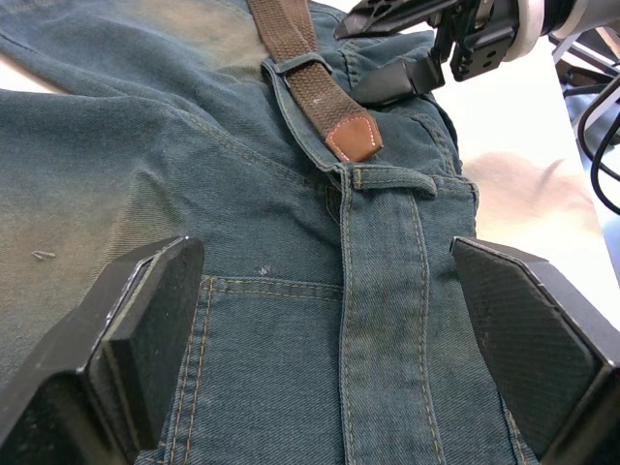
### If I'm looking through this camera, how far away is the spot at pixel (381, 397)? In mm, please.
Roughly 165 mm.

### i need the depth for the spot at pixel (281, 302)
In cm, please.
Approximately 18.4 cm.

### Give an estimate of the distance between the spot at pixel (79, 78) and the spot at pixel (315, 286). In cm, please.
Approximately 22.1 cm.

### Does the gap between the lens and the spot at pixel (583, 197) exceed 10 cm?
Yes.

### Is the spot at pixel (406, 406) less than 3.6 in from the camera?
No.

